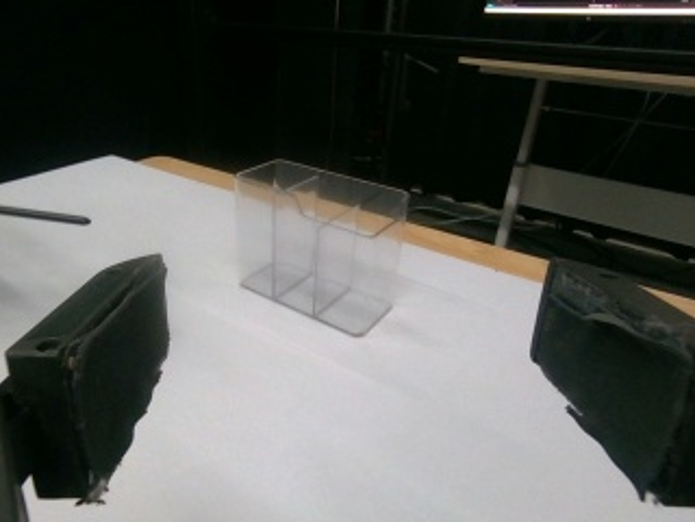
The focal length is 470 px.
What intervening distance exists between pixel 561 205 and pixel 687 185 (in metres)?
0.418

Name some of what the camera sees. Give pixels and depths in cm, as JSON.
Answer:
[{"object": "organiser", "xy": [322, 242], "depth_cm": 34.1}]

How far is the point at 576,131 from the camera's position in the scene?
5.804 ft

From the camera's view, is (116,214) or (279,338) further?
(116,214)

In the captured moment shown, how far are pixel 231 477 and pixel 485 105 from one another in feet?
6.328

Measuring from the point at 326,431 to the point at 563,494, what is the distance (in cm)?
13.0

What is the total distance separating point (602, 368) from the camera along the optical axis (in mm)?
83

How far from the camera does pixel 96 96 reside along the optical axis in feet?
3.561

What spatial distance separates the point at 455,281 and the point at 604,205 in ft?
4.458

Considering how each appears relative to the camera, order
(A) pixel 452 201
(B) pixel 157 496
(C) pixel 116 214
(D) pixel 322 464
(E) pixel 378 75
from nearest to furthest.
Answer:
(B) pixel 157 496
(D) pixel 322 464
(C) pixel 116 214
(E) pixel 378 75
(A) pixel 452 201

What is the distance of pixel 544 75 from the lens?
112.2 cm

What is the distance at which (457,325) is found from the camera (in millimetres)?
389

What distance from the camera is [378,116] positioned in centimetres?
165.7

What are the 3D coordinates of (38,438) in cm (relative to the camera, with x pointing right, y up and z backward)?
(-4.4, -2.5, -6.2)

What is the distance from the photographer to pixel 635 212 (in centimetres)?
155.0

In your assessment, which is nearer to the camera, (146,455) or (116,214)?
(146,455)

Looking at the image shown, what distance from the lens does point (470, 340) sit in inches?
14.60

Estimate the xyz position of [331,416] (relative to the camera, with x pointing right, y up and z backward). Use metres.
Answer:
(-0.011, -0.096, -0.291)
